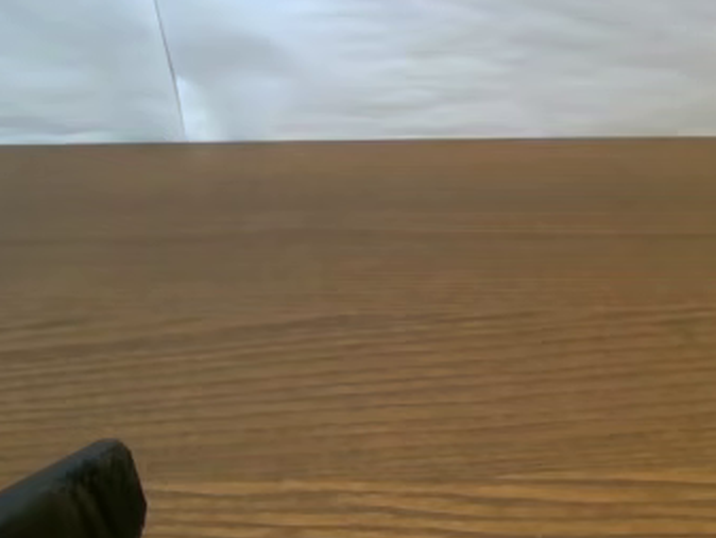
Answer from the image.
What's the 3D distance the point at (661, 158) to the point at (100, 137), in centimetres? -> My estimate is 50.2 centimetres.
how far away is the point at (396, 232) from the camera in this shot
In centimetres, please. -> Approximately 49.8 centimetres.
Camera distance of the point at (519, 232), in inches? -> The point at (519, 232) sits about 19.1 inches away.
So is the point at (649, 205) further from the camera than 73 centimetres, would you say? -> no
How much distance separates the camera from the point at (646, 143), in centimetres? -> About 59.4 centimetres from the camera.
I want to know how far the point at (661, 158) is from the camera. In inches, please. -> I'd estimate 22.3 inches.
